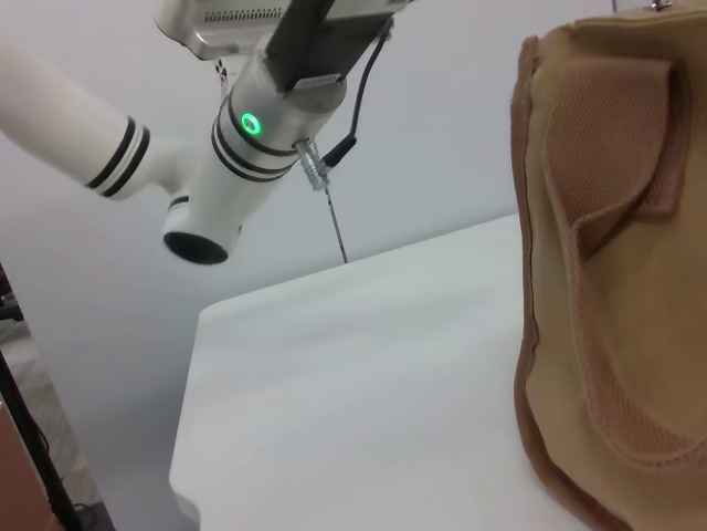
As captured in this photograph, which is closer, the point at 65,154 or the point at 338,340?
the point at 65,154

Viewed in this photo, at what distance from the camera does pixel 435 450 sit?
40.1 centimetres

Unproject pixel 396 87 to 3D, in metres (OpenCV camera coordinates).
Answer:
(0.042, -0.217, 0.813)

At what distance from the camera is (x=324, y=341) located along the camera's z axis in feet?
1.998

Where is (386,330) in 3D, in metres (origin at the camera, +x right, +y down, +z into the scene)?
(0.022, 0.057, 0.600)

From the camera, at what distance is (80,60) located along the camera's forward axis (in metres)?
0.751

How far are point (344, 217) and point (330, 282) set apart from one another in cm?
10.6

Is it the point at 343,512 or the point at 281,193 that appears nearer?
the point at 343,512

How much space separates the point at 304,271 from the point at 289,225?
0.208 feet

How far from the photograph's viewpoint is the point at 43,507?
1561mm

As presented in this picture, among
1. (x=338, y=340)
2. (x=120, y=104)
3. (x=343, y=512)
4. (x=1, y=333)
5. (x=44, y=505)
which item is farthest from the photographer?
(x=1, y=333)

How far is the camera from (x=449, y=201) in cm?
86.1

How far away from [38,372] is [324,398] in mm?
2611

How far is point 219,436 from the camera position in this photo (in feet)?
1.586

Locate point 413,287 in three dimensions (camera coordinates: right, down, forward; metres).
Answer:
(0.055, 0.021, 0.694)

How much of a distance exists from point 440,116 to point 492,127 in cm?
6.9

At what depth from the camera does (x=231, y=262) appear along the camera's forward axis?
0.843m

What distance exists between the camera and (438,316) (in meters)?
0.599

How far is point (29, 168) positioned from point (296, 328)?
0.381m

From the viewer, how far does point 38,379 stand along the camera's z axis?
2.666 m

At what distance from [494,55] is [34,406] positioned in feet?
7.266

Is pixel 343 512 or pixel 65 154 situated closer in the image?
pixel 343 512

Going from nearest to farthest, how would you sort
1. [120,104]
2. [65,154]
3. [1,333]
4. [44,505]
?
[65,154] → [120,104] → [44,505] → [1,333]
